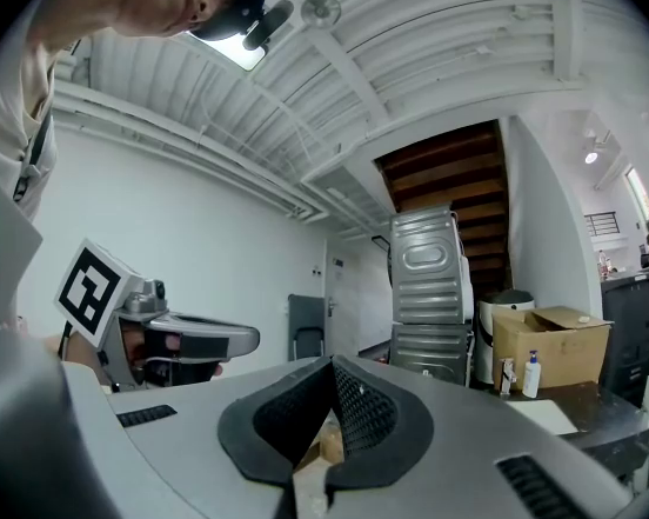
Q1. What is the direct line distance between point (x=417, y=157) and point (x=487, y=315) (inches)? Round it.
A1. 64

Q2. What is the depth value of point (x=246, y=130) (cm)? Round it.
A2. 151

